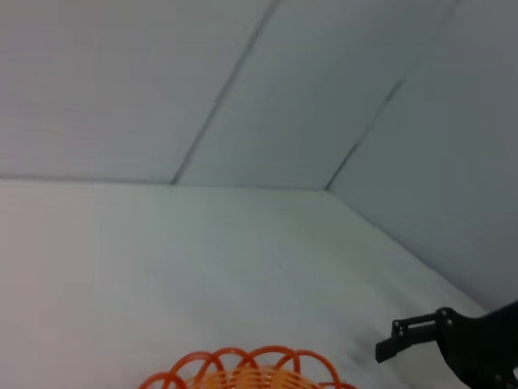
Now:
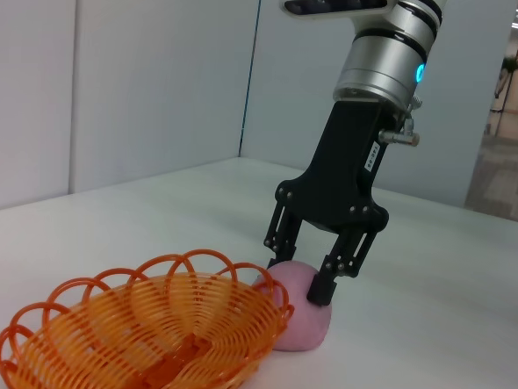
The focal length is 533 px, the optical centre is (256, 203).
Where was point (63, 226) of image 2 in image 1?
[165, 228]
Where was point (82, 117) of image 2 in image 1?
[218, 120]
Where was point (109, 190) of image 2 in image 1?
[207, 193]
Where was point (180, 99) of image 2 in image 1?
[304, 126]
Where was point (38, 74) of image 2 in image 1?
[202, 71]
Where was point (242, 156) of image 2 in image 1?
[328, 191]
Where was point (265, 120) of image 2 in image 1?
[367, 169]
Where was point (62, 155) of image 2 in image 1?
[184, 150]
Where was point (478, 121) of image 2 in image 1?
out of view
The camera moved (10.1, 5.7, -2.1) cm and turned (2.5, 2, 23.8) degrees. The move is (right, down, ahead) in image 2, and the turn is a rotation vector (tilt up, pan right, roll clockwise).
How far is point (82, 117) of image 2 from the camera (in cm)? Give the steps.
Same point in image 1: (218, 120)
Lens distortion: small
Corrected for the turn = (218, 120) rotated by (-2.5, -2, -23.8) degrees = (174, 169)
Parallax in x = 174 - 82 = 92 px
Pixels from centre = 174 - 256 = -82 px
Depth = (focal length * move right - pixels from centre * move ahead) / parallax = (533 * 10.1 - (-82) * (-2.1)) / 92 = (5383.3 - 172.2) / 92 = 5211.1 / 92 = 56.6 cm
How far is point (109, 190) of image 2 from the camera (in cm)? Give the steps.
Same point in image 1: (207, 193)
Lens distortion: small
Corrected for the turn = (207, 193) rotated by (-2.5, -2, -23.8) degrees = (194, 240)
Parallax in x = 194 - 109 = 85 px
Pixels from centre = 194 - 256 = -62 px
Depth = (focal length * move right - pixels from centre * move ahead) / parallax = (533 * 10.1 - (-62) * (-2.1)) / 85 = (5383.3 - 130.2) / 85 = 5253.1 / 85 = 61.8 cm
